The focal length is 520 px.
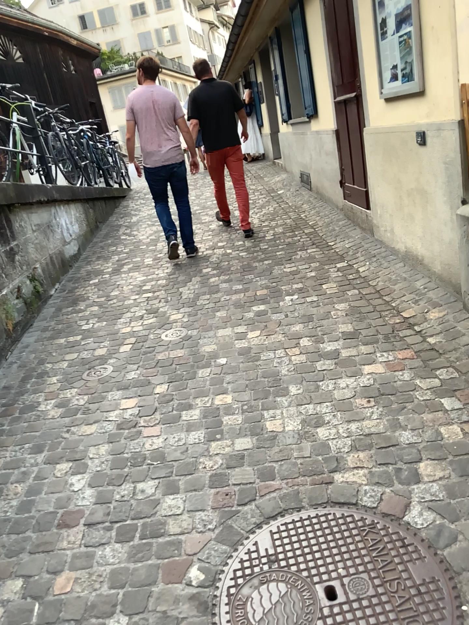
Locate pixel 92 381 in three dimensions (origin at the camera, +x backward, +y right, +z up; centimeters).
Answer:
(-312, -86, -42)

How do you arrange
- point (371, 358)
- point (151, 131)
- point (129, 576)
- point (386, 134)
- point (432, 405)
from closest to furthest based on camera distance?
point (129, 576) → point (432, 405) → point (371, 358) → point (386, 134) → point (151, 131)

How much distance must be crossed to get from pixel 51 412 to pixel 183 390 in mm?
737

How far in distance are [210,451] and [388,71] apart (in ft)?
8.97

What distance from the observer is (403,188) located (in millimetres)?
3623

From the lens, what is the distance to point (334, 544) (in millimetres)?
1744

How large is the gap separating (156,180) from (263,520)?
3698 mm

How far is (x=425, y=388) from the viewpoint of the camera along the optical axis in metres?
2.48

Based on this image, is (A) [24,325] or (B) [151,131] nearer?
(A) [24,325]

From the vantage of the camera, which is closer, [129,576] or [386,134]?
[129,576]

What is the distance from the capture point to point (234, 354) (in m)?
3.12

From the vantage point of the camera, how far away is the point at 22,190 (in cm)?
450

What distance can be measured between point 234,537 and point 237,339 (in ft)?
5.20

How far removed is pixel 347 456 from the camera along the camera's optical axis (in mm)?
2135

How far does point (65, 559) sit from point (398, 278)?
9.19ft

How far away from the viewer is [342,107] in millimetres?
4715

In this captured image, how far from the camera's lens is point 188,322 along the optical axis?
12.1 ft

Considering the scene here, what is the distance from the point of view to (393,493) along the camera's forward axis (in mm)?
1906

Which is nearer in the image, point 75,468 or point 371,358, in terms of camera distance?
point 75,468

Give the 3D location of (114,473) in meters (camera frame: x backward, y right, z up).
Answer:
(-2.28, -0.53, -0.72)

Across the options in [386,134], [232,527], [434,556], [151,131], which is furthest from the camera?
[151,131]

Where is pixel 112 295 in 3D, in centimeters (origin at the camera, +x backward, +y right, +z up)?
(-448, -106, 13)

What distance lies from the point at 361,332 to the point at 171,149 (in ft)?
8.94
